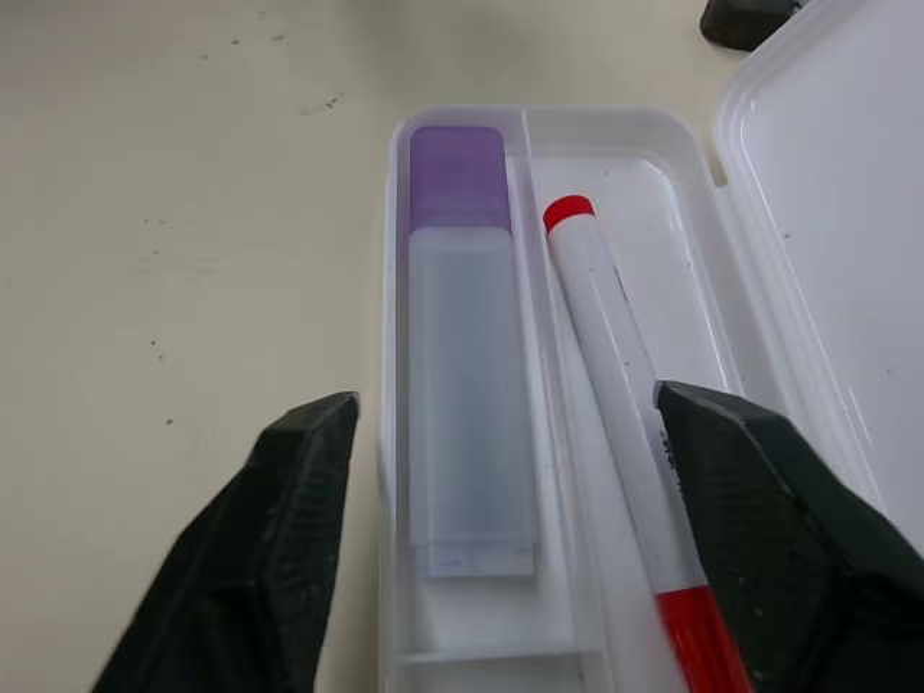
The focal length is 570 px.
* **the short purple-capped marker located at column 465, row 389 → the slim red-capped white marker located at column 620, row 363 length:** 35 mm
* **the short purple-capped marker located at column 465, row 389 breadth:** 26 mm
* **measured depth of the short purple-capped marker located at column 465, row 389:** 123 mm
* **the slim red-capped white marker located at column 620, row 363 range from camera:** 126 mm
